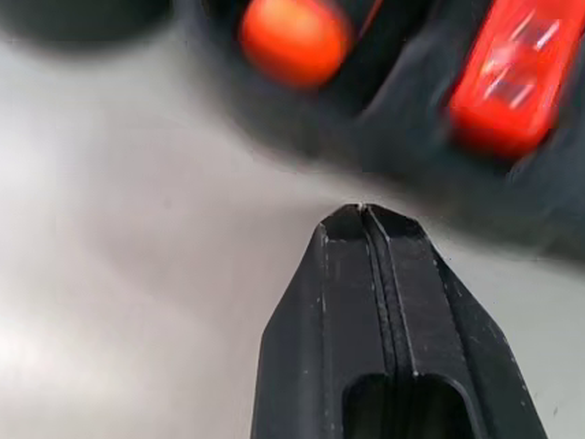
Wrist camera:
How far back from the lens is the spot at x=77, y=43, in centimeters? Close to 12 centimeters.
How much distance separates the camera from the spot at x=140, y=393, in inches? Roughly 4 inches from the viewpoint.
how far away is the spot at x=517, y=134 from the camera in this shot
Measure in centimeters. Depth: 9 centimeters.
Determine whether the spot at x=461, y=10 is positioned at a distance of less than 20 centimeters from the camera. yes
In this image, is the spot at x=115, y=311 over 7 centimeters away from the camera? yes
